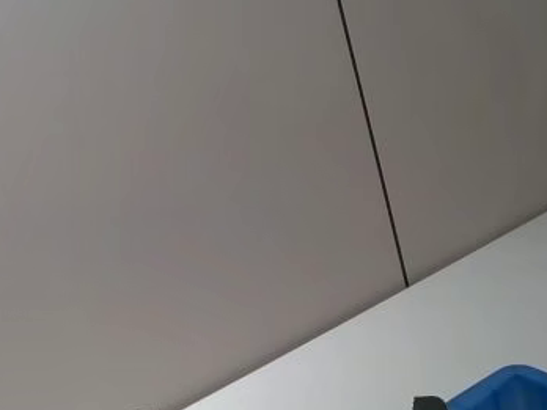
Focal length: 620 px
Which lies at the greater depth: the blue box at pixel (502,401) or the surface at (340,371)? Tell me briefly.
The surface at (340,371) is the more distant one.
What's the distance from my viewpoint to the surface at (266,329) in inches? Tell me briefly.
Roughly 22.6 in from the viewpoint.
Say the depth of the surface at (502,384). Answer in inches. Tell me briefly.
Roughly 14.0 in.
For this image, is the surface at (541,266) less than 12 in away from the camera? Return a boolean.
False
